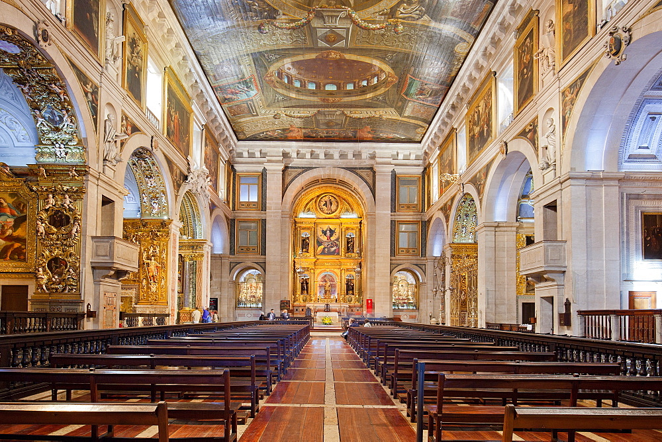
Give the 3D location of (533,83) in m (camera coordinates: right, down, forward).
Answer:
(5.59, -3.79, 16.41)

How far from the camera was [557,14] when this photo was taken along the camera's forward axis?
1473cm

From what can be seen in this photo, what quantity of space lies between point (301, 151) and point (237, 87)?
28.8 ft

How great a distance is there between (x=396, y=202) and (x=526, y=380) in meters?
31.2

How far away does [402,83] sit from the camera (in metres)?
26.0

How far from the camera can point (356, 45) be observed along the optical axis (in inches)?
899

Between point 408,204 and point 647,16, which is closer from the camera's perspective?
point 647,16

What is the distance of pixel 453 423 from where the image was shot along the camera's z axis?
5.20 meters

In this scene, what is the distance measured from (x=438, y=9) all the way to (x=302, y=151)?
16.1 m

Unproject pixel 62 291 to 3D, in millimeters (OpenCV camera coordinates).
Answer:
(-6066, 1593, 13453)

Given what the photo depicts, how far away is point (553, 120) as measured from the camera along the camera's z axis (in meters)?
14.8

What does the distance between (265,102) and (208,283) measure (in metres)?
9.01

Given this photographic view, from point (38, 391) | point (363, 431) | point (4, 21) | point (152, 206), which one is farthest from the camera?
point (152, 206)

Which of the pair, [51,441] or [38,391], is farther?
[38,391]

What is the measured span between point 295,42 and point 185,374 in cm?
2005

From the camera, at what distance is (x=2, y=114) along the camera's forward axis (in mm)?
14516

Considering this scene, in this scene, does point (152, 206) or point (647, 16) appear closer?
point (647, 16)

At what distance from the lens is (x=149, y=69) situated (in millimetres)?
19562

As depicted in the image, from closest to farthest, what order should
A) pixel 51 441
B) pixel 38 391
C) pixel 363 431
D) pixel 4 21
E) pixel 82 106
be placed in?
pixel 51 441 < pixel 363 431 < pixel 38 391 < pixel 4 21 < pixel 82 106

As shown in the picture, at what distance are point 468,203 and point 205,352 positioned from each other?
20.5 m

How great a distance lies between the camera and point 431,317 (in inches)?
1341

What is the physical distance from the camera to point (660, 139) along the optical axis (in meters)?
14.2

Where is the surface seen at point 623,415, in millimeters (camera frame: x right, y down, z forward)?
(1253, 831, 2547)
